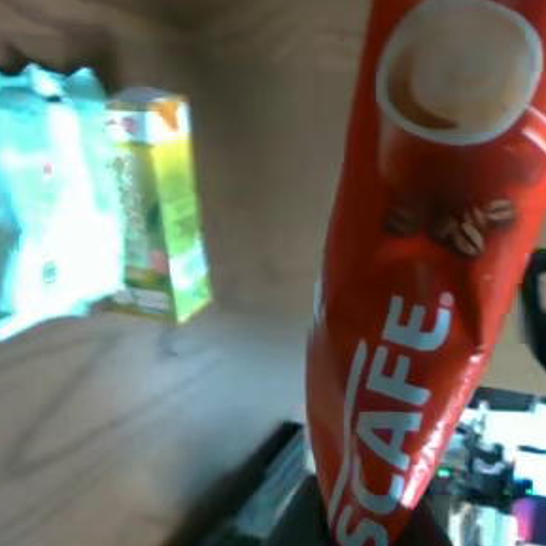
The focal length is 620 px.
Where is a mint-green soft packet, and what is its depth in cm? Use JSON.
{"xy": [44, 150], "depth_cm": 29.4}
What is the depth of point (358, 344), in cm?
7.5
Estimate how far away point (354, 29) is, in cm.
76.0
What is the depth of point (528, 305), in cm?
31.0
